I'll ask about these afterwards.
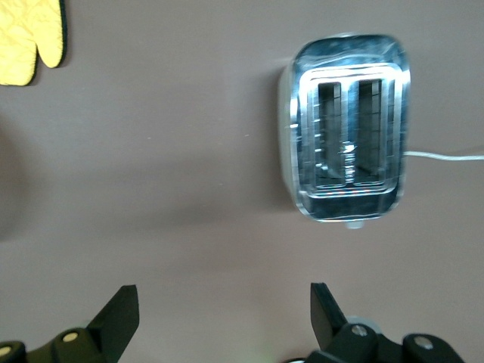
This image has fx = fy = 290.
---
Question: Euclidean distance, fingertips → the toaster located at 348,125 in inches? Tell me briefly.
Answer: 11.8 inches from the fingertips.

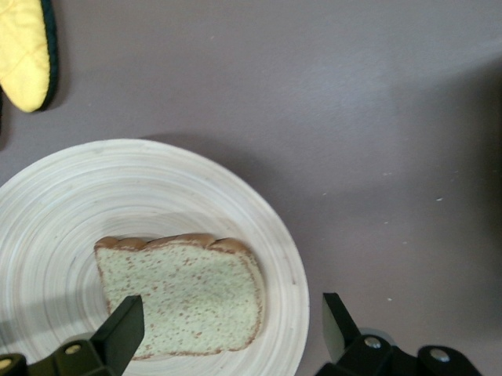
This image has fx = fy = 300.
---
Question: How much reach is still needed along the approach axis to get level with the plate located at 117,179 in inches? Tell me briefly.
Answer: 3.8 inches more.

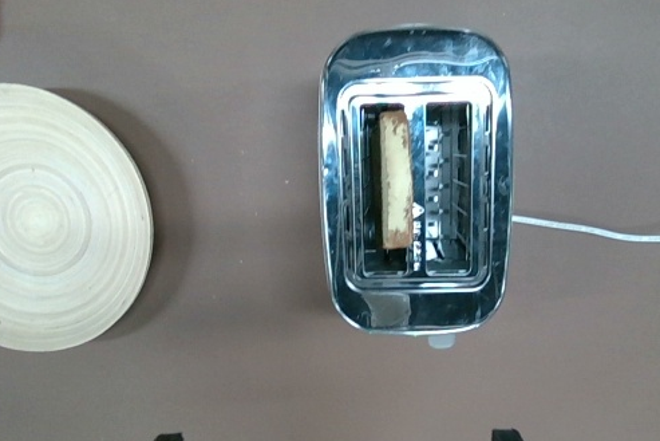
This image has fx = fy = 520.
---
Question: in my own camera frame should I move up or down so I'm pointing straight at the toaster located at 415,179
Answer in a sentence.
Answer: Go up.

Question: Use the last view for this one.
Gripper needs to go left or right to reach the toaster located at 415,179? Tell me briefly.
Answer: Right, judging by the image.

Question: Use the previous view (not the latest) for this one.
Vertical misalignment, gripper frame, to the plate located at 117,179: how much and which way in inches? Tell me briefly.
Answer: 2.2 inches up.

